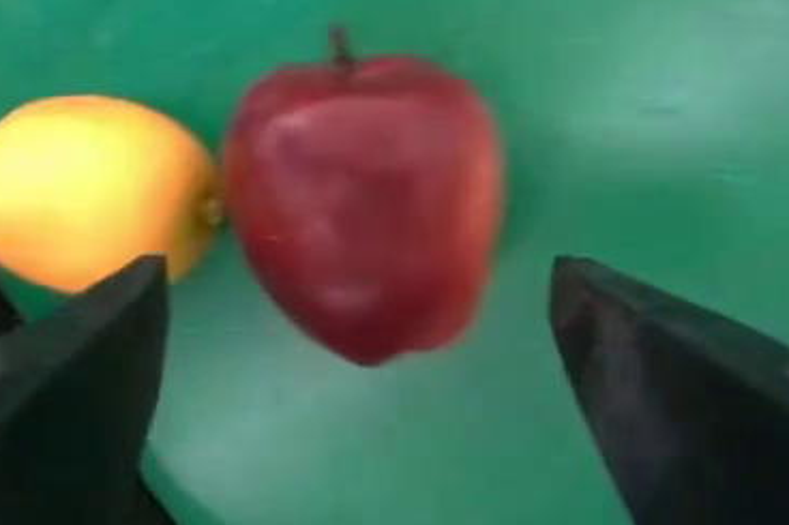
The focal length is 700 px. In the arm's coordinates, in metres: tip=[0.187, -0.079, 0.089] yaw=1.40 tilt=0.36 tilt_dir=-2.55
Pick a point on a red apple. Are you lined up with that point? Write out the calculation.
Red apple: at (363, 200)
Spot straight below the gripper: (396, 236)
Error right in the image ≈ -0.006 m
Error up in the image ≈ 0.007 m
Image right, in the arm's axes = (cos(yaw), sin(yaw)) = (cos(1.40), sin(1.40)) = (0.170, 0.985)
Image up, in the arm's axes = (-sin(yaw), cos(yaw)) = (-0.985, 0.170)
Move = error right × image right + error up × image up = -0.006 × (0.170, 0.985) + 0.007 × (-0.985, 0.170) = (-0.008, -0.005) m
Target = tip + move = (0.187, -0.079) + (-0.008, -0.005) = (0.179, -0.084) m
Distance to move = √((-0.008)² + (-0.005)²) = 0.009 m
Lined up (within 0.02 m)? 0.009 < 0.02, so yes
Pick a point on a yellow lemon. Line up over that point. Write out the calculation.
Yellow lemon: at (84, 191)
Spot straight below the gripper: (396, 236)
Error right in the image ≈ -0.081 m
Error up in the image ≈ 0.005 m
Image right, in the arm's axes = (cos(yaw), sin(yaw)) = (cos(1.40), sin(1.40)) = (0.170, 0.985)
Image up, in the arm's axes = (-sin(yaw), cos(yaw)) = (-0.985, 0.170)
Move = error right × image right + error up × image up = -0.081 × (0.170, 0.985) + 0.005 × (-0.985, 0.170) = (-0.019, -0.079) m
Target = tip + move = (0.187, -0.079) + (-0.019, -0.079) = (0.168, -0.158) m
Distance to move = √((-0.019)² + (-0.079)²) = 0.081 m
Lined up before moving (within 0.02 m)? 0.081 ≥ 0.02, so no
